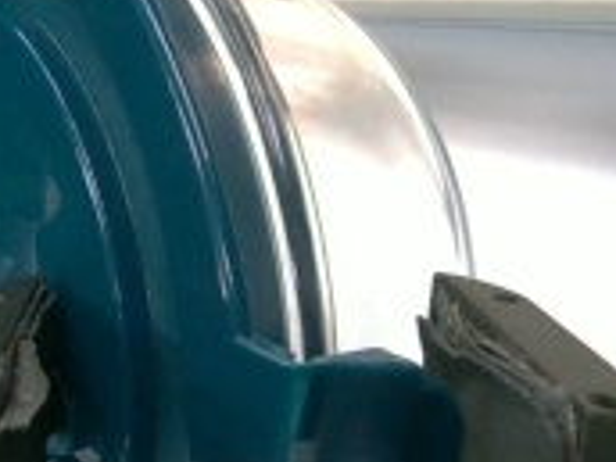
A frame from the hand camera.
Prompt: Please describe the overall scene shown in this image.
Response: The image is a close view of a rounded object with a teal part on the left and a clear, glossy part curving beside it. Dark, worn gripper fingers appear at the lower left and lower right. The background is pale and very bright on the right-hand side.

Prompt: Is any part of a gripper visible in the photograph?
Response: Yes, it is.

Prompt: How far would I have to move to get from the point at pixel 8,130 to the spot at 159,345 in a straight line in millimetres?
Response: It's about 55 millimetres.

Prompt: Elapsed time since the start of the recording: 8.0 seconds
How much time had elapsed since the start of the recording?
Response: 8.0 seconds.

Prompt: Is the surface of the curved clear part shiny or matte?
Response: Shiny.

